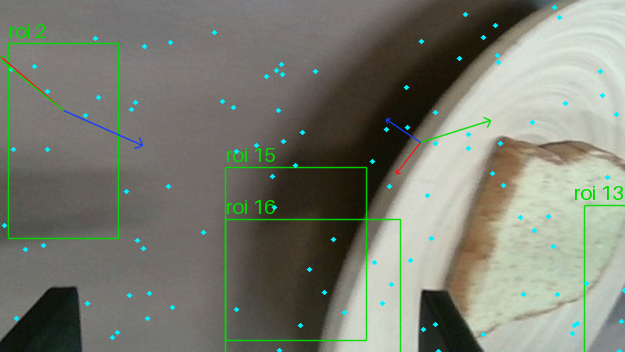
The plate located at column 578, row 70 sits 23.1 cm from the gripper's fingertips.
